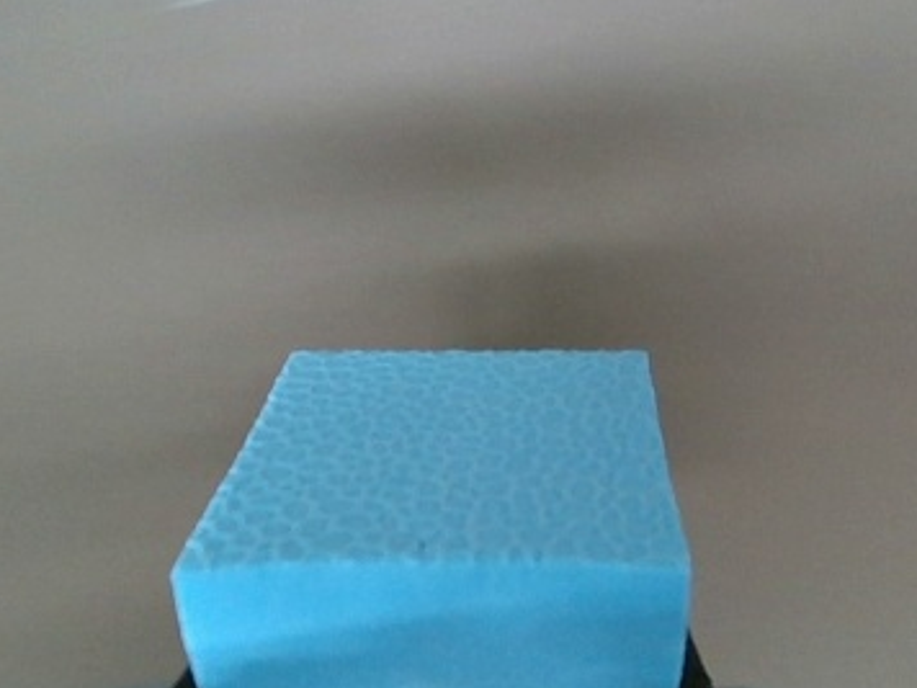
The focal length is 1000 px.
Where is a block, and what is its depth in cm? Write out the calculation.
Pixel: (431, 578)
Endpoints: (176, 605), (686, 605)
Span in pixels = 686 - 176 = 510 px
Actual span: about 5.9 cm
Depth = focal length * actual span / span in pixels = 1000 * 5.9 / 510 = 11.6 cm
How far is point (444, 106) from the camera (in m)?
0.274
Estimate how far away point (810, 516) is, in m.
0.309
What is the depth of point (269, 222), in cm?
28.1
